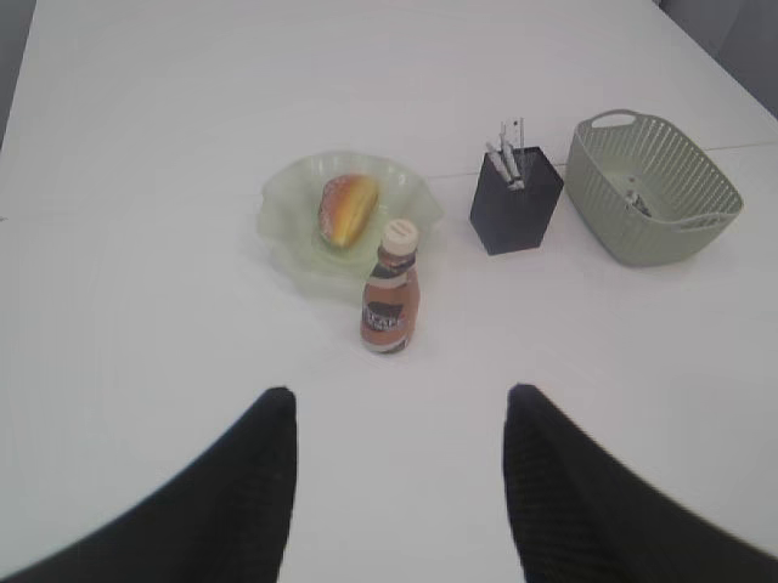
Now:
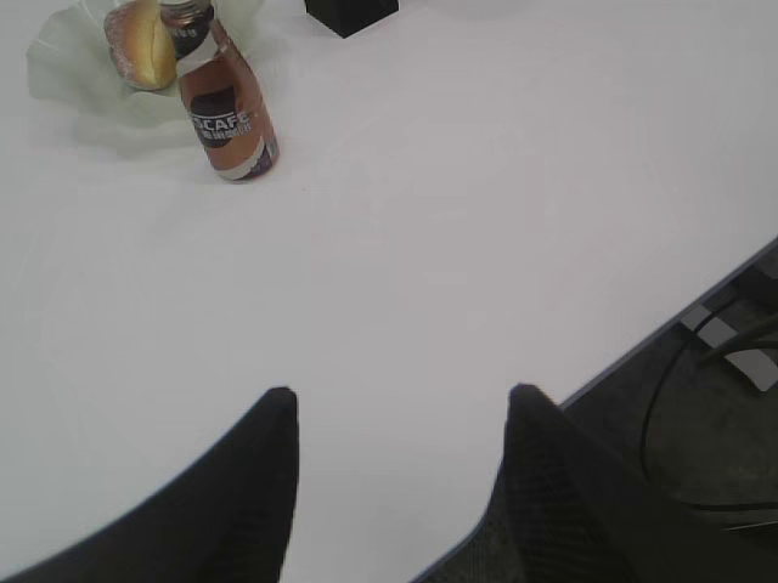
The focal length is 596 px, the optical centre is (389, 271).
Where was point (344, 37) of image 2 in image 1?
[491, 254]
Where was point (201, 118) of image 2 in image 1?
[371, 312]
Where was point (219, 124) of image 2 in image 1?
[382, 321]
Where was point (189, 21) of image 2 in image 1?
[395, 264]
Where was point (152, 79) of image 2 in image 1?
[341, 244]
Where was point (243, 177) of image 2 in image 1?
[378, 352]
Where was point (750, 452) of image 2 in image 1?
out of view
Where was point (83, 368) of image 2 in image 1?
hidden
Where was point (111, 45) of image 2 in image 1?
[322, 207]
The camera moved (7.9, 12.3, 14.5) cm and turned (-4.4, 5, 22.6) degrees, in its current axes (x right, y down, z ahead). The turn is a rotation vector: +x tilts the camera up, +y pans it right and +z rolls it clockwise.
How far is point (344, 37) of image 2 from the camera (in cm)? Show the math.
Match in image 1: (491, 254)
Lens distortion: small
Without the rotation = (491, 254) rotated by (4.4, -5, -22.6) degrees = (417, 182)
Disparity in y = 182 - 37 = 145 px
Pixels from centre = 182 - 271 = -89 px
Depth = (focal length × move down - pixels from centre × move ahead) / disparity = (596 × 12.3 - (-89) × 14.5) / 145 = (7330.8 - (-1290.5)) / 145 = 8621.3 / 145 = 59.5 cm
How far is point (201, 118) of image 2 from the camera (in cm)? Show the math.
Match in image 1: (371, 312)
Lens distortion: small
Without the rotation = (371, 312) rotated by (4.4, -5, -22.6) degrees = (328, 281)
Disparity in y = 281 - 118 = 163 px
Pixels from centre = 281 - 271 = 10 px
Depth = (focal length × move down - pixels from centre × move ahead) / disparity = (596 × 12.3 - 10 × 14.5) / 163 = (7330.8 - 145) / 163 = 7185.8 / 163 = 44.1 cm
